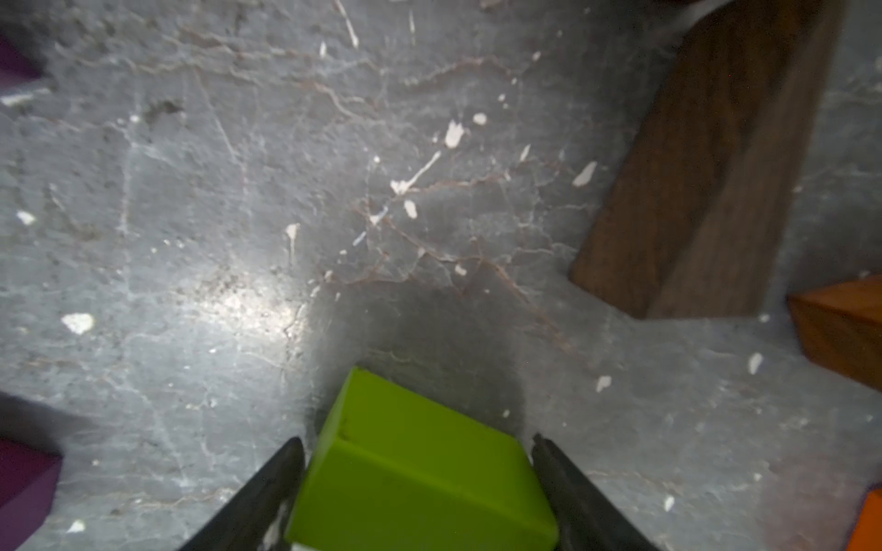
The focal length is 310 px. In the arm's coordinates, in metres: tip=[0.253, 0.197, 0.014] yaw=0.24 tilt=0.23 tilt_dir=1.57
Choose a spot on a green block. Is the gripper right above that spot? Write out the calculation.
Green block: pixel (420, 477)
Spot straight below the gripper: (427, 452)
Error right in the image ≈ -0.003 m
Error up in the image ≈ 0.015 m, ignoring height (the point only appears below the landing spot because of the viewpoint)
Image right, in the arm's axes = (cos(yaw), sin(yaw)) = (cos(0.24), sin(0.24)) = (0.971, 0.238)
Image up, in the arm's axes = (-sin(yaw), cos(yaw)) = (-0.238, 0.971)
Move = error right × image right + error up × image up = -0.003 × (0.971, 0.238) + 0.015 × (-0.238, 0.971) = (-0.006, 0.014) m
Goal = tip + move = (0.253, 0.197) + (-0.006, 0.014) = (0.247, 0.211) m
Length of the move = √((-0.006)² + 0.014²) = 0.015 m
Lined up (within 0.02 m)? 0.015 < 0.02, so yes
